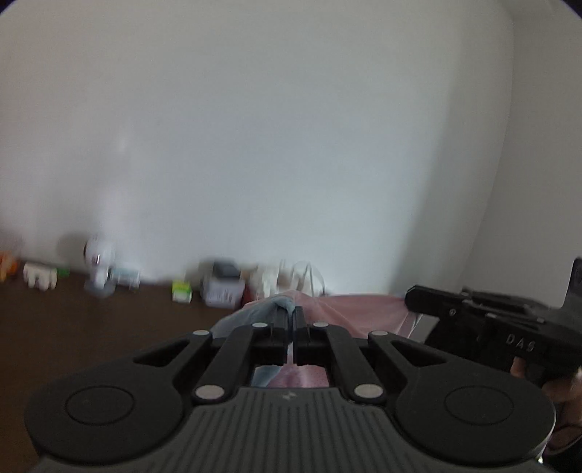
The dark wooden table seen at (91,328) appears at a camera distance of 0.396 meters.
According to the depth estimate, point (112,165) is 0.513 meters from the camera.
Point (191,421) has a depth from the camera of 0.049 meters.
